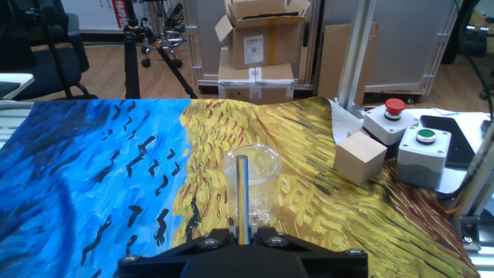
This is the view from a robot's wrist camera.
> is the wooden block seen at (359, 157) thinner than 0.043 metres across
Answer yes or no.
No.
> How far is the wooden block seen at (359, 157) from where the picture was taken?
0.576 metres.
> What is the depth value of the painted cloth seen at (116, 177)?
0.621 metres.
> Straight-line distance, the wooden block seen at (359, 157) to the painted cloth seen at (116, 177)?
0.422 metres.
